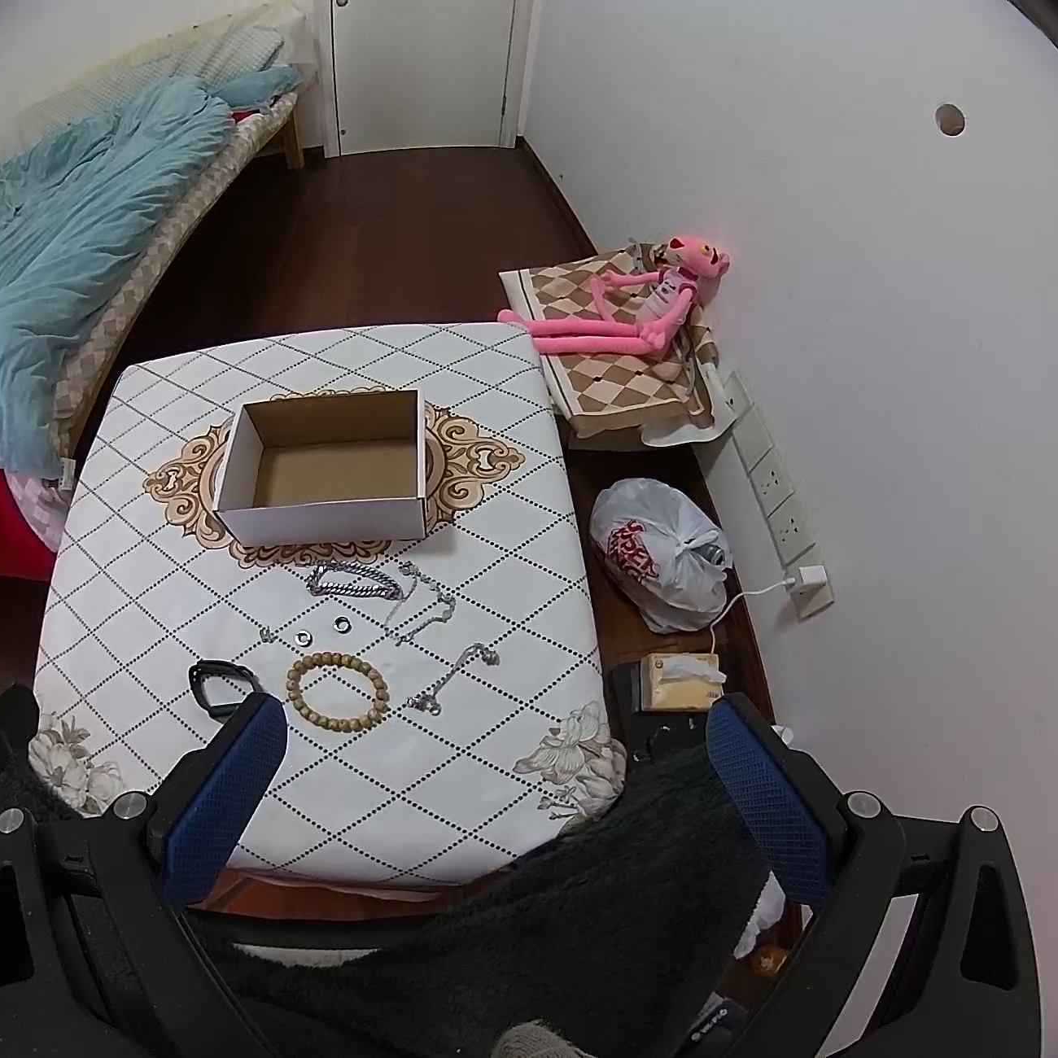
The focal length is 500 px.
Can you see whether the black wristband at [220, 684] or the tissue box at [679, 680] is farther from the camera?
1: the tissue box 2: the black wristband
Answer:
1
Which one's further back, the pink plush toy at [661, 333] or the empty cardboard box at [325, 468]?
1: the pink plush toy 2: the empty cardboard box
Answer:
1
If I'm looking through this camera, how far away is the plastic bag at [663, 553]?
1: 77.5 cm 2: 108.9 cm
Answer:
1
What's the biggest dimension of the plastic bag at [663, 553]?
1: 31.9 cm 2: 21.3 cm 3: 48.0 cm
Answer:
1
